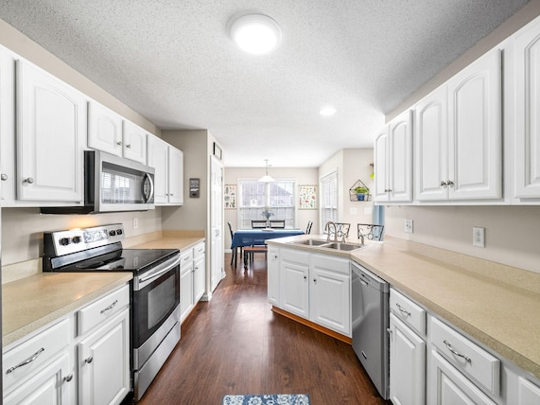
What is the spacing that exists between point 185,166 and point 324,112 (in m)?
2.03

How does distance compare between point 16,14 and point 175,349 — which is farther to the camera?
point 175,349

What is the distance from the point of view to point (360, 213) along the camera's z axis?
4.86 m

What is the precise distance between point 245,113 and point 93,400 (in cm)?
273

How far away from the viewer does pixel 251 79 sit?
2.15 m

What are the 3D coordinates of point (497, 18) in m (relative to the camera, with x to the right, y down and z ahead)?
(1.31, -1.05, 1.42)

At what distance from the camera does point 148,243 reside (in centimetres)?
305

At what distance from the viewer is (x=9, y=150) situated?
1.25 metres

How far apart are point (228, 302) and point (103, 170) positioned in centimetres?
236

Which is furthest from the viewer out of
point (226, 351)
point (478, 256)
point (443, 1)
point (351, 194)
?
point (351, 194)

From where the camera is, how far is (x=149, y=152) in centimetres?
269

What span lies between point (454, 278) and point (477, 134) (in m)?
0.84

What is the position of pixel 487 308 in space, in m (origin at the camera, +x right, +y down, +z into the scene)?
(0.95, 0.46, 1.08)

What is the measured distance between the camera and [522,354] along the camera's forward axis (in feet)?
2.48

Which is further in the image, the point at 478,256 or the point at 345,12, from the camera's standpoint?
the point at 478,256

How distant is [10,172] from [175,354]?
187cm

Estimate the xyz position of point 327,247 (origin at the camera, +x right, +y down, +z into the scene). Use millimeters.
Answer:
(668, 517, 2904)

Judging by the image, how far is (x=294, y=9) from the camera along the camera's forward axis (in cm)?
138

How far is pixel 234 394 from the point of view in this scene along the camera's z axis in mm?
1782

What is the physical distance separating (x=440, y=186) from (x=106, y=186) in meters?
2.29

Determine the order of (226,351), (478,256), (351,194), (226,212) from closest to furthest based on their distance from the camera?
1. (478,256)
2. (226,351)
3. (351,194)
4. (226,212)

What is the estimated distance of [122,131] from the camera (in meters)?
2.21
